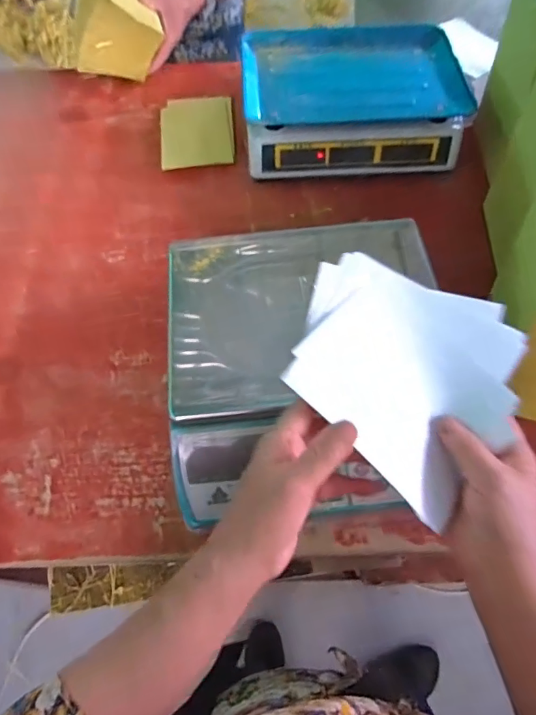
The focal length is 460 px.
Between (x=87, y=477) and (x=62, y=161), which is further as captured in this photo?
(x=62, y=161)

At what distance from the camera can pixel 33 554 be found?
0.476m

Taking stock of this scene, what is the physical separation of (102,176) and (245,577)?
0.681 m

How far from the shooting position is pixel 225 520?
0.321 meters

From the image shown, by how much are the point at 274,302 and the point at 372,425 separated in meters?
0.201

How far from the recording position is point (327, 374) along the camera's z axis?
0.355 m

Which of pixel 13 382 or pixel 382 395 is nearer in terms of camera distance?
pixel 382 395

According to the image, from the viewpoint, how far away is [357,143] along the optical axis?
67.3 centimetres

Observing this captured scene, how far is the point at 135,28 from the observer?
2.496ft

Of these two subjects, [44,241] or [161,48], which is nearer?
[44,241]

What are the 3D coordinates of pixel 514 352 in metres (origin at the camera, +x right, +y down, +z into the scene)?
(0.195, -0.004, 0.369)

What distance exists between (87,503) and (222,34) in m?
1.024

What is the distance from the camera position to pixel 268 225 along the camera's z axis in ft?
2.278

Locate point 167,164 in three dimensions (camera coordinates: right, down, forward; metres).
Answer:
(-0.163, -0.312, 0.741)

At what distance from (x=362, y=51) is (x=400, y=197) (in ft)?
0.843

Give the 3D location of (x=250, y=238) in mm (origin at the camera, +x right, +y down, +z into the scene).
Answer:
(-21, -140, 542)

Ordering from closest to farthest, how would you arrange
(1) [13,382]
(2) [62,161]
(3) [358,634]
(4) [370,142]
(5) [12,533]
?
(5) [12,533]
(1) [13,382]
(4) [370,142]
(2) [62,161]
(3) [358,634]

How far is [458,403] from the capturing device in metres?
0.368

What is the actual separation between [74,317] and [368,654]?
3.718 feet

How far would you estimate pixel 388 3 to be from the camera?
6.599ft

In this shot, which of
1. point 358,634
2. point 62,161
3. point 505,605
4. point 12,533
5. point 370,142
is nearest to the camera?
point 505,605

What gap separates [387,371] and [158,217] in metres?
0.480

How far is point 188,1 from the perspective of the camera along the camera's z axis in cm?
83.3
